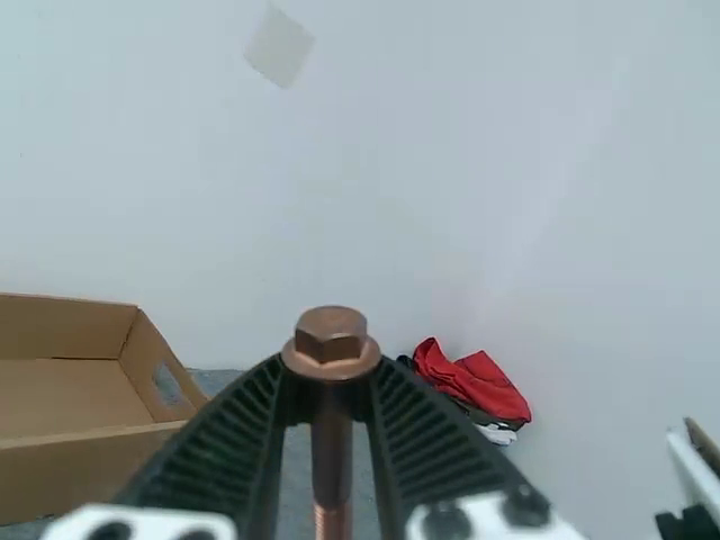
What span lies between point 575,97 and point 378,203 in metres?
0.357

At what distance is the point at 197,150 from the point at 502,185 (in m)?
0.450

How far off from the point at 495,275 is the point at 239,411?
0.774 metres

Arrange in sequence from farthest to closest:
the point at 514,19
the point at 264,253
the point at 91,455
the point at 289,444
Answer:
the point at 514,19 → the point at 264,253 → the point at 289,444 → the point at 91,455

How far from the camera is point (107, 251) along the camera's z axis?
0.498 meters

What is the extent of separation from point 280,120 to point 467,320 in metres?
0.479

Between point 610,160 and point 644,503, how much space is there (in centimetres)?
45.9

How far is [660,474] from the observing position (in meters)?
0.616

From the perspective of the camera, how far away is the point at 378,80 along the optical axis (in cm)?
57.1

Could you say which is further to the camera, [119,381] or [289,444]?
[289,444]

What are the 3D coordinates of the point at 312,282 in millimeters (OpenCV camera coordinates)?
(-59, 16, 645)

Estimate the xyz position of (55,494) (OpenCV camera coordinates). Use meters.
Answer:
(-0.201, 0.149, 0.337)

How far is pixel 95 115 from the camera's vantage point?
44.0 cm

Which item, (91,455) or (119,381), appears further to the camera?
(119,381)

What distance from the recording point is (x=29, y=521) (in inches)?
13.06

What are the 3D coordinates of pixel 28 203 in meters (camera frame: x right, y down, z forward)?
(-0.287, -0.058, 0.443)

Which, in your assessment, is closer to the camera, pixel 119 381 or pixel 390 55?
pixel 119 381

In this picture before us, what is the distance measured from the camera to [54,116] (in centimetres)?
42.4

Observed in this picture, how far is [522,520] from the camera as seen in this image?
73 millimetres

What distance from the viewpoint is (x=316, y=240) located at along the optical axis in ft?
2.038

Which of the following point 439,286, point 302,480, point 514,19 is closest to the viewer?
point 302,480

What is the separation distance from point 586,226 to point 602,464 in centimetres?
32.8

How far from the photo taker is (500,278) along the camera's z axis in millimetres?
838
